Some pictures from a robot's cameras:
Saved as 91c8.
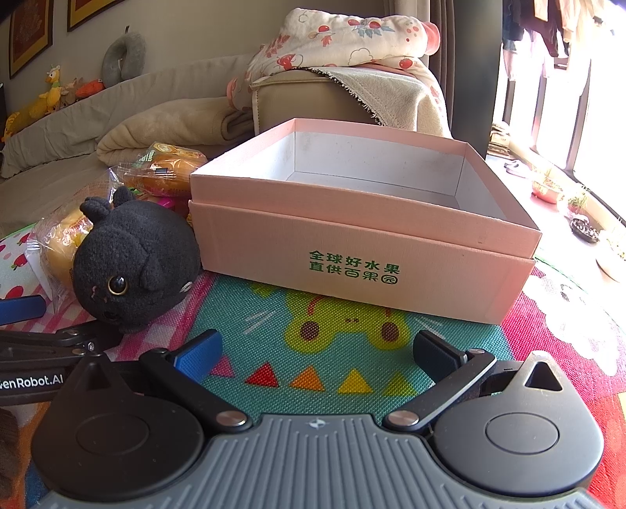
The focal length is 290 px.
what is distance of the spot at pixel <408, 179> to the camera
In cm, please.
about 30.4 centimeters

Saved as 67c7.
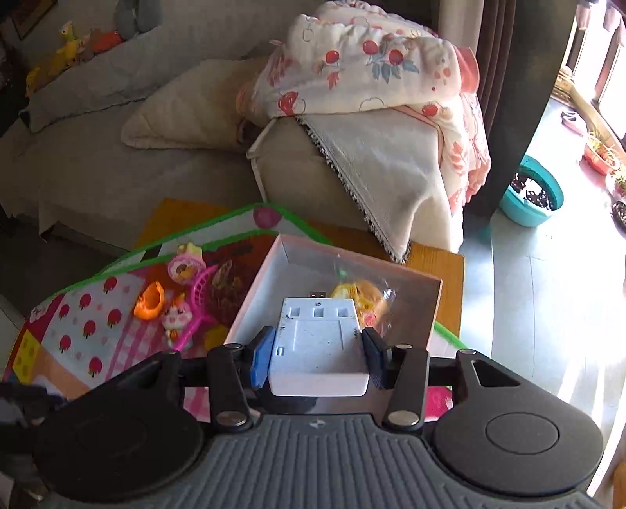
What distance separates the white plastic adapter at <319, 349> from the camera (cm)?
about 12.3 centimeters

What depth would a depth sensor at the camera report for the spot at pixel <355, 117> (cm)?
about 31.7 centimeters

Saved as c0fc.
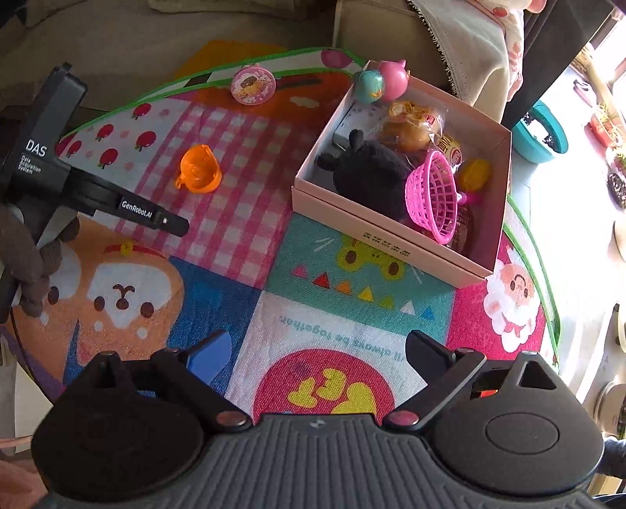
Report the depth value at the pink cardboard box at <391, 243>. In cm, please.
about 27.6 centimeters

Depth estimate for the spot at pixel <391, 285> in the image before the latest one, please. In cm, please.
about 32.2 centimeters

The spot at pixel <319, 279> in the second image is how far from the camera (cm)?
about 36.1 centimeters

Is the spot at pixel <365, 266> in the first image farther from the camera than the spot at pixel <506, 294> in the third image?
no

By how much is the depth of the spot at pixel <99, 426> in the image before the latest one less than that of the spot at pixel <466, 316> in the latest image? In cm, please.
25.4 centimeters

